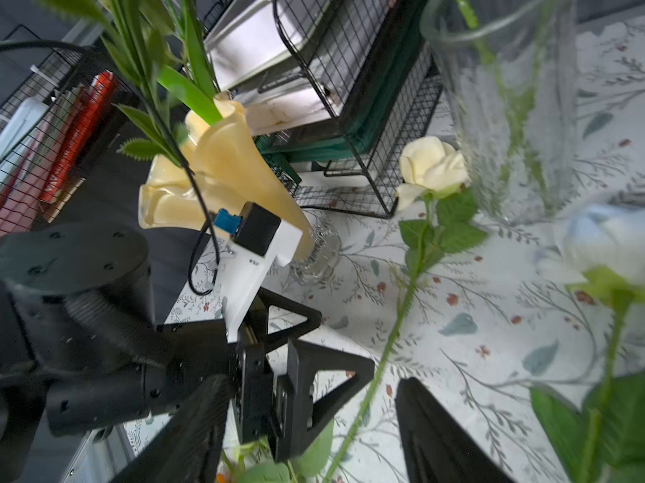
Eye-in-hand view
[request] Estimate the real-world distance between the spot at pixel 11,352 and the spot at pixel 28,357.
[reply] approximately 0.7 cm
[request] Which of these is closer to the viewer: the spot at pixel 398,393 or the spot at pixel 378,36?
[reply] the spot at pixel 398,393
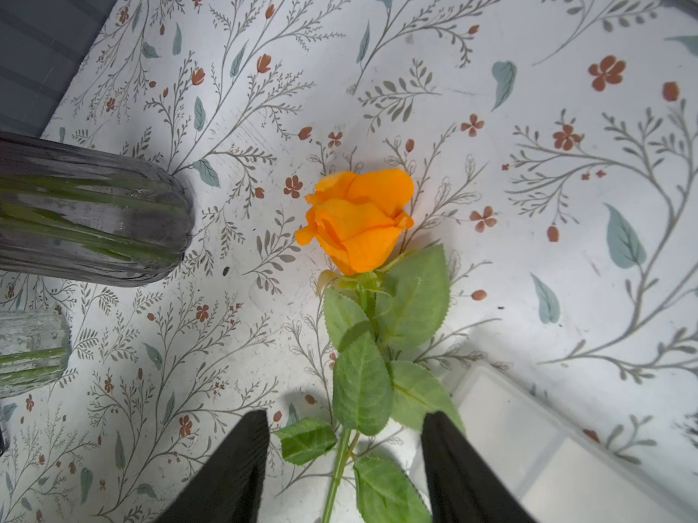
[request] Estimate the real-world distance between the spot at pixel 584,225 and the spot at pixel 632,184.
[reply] approximately 2.9 cm
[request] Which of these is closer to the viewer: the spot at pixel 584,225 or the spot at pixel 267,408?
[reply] the spot at pixel 584,225
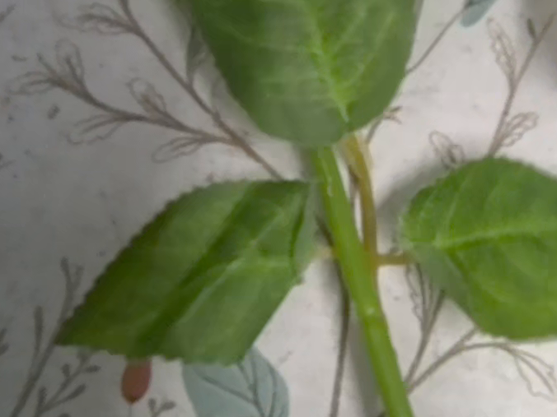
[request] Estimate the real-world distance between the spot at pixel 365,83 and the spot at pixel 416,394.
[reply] approximately 5.3 cm
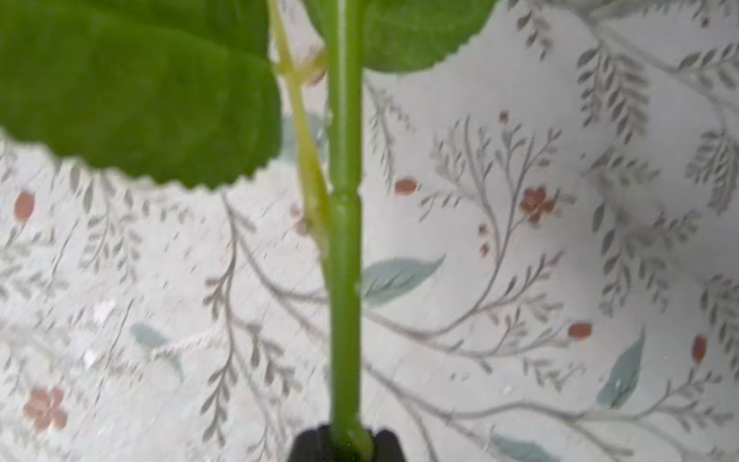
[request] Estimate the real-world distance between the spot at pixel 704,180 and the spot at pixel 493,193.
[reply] approximately 9.0 cm
